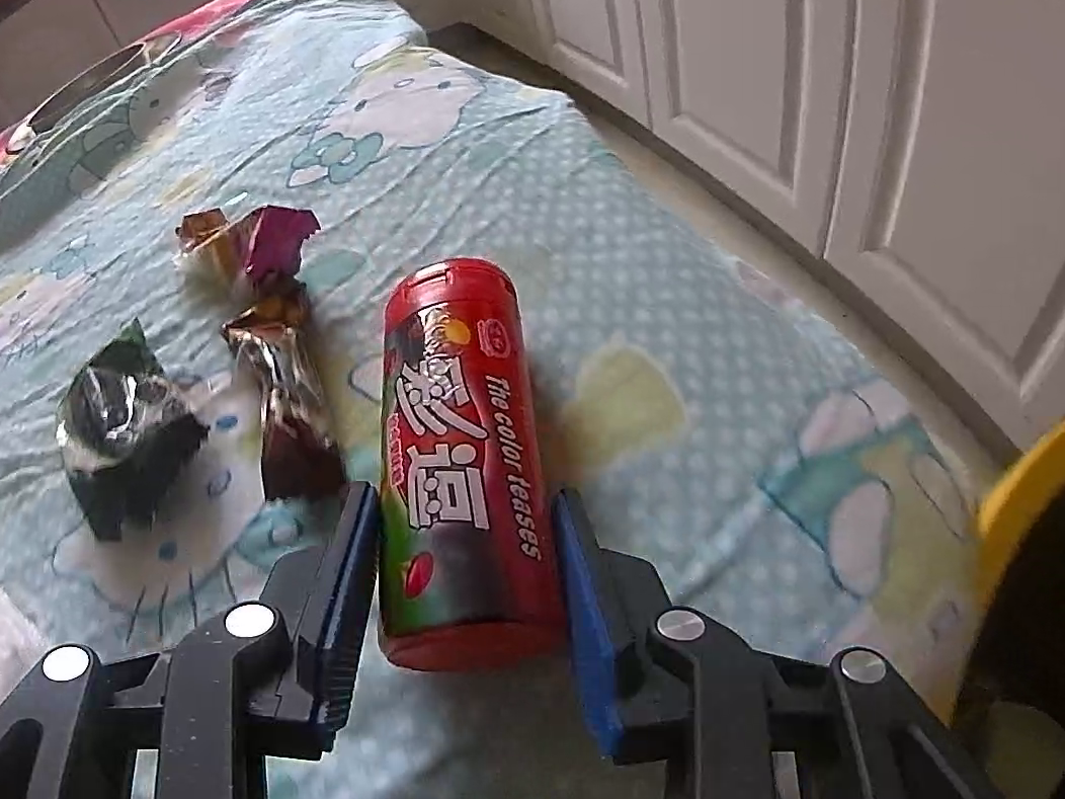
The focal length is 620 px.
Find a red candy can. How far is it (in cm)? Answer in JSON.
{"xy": [467, 562], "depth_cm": 10.1}
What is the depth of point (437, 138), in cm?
23.6
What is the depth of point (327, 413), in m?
0.167
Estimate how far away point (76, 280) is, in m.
0.253
